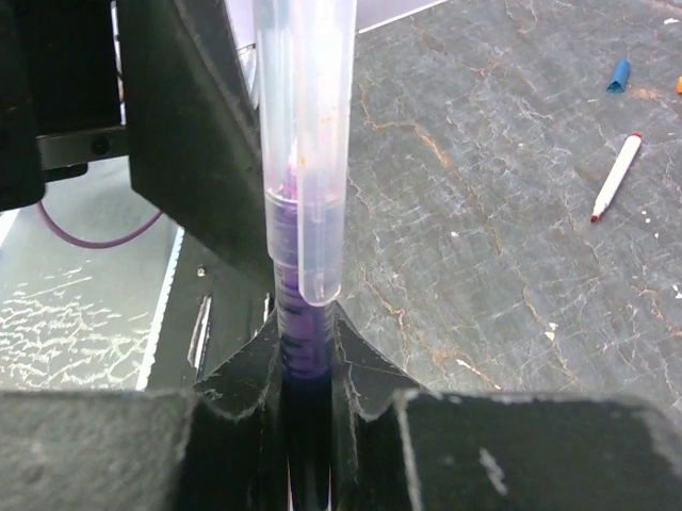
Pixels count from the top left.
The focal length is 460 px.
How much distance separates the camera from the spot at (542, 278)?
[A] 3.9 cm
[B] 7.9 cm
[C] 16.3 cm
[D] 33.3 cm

[D]

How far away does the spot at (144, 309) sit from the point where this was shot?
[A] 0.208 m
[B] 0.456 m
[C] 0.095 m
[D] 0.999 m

[B]

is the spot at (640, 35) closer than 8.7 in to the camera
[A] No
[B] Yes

[A]

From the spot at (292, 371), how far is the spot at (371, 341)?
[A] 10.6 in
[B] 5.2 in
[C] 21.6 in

[A]

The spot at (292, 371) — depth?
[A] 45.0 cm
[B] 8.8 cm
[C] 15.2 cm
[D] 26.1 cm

[B]

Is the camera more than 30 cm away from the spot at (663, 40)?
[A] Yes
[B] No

[A]

